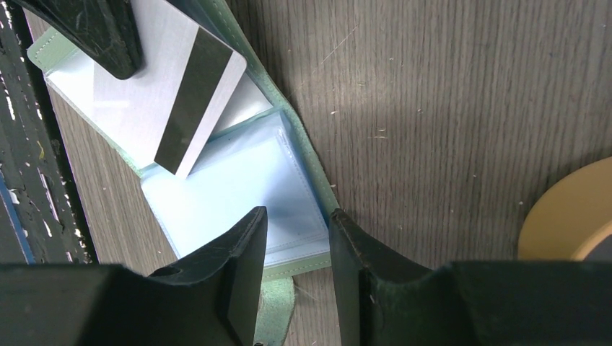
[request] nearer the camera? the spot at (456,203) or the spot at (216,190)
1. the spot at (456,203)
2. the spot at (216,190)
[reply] 1
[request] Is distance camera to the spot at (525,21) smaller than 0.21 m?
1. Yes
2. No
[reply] 1
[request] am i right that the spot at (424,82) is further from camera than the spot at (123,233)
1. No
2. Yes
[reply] 1
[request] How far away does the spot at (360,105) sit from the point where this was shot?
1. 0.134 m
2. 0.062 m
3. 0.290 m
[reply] 1
